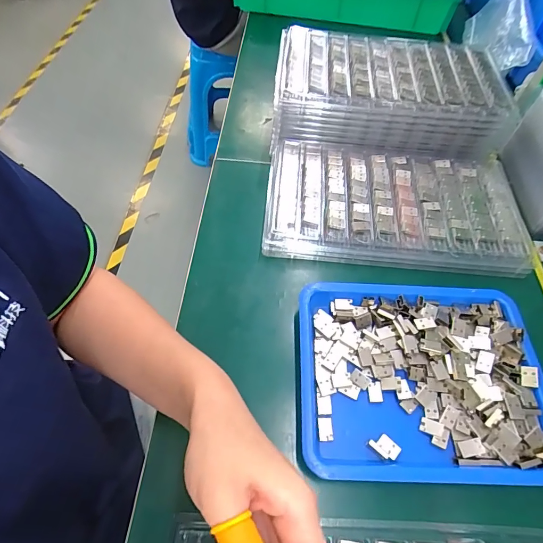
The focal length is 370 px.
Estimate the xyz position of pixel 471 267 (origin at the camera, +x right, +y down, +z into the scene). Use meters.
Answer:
(0.222, -0.004, 0.408)

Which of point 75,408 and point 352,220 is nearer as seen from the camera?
point 75,408

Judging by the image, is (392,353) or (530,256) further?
(530,256)

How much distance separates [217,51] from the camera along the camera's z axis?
1.222 m

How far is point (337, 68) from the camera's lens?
47.0cm

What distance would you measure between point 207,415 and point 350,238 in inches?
10.08

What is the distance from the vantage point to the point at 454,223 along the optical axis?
0.419 m

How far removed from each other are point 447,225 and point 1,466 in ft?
1.432

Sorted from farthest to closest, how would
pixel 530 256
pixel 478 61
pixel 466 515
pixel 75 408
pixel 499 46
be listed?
pixel 499 46, pixel 478 61, pixel 530 256, pixel 466 515, pixel 75 408

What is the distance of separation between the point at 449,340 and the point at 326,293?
0.121 metres

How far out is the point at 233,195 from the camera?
450mm

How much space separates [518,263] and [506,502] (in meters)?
0.234

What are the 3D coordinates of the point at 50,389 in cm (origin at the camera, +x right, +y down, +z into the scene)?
(-14.0, 7.5, 23.3)

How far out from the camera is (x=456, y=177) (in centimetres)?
45.7

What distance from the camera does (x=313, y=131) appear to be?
0.474 metres

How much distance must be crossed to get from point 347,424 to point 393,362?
71 mm

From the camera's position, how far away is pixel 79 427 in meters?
0.253

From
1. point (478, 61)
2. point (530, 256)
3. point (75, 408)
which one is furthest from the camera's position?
point (478, 61)

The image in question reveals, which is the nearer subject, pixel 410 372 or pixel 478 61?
pixel 410 372

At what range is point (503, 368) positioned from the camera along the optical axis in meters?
0.331

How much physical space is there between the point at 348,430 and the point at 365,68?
0.432 m

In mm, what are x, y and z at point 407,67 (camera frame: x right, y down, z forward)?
(179, -269, 484)

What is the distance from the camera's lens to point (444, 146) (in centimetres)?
47.4
